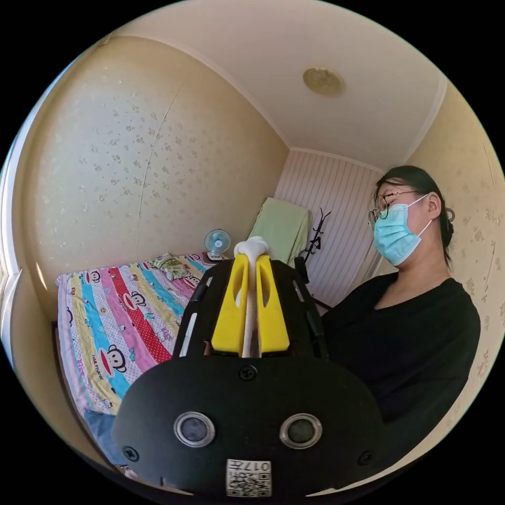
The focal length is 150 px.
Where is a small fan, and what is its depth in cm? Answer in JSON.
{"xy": [218, 241], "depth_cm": 176.7}
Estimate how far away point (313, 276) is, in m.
2.63
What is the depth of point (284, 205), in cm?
246.7
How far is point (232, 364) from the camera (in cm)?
4.9
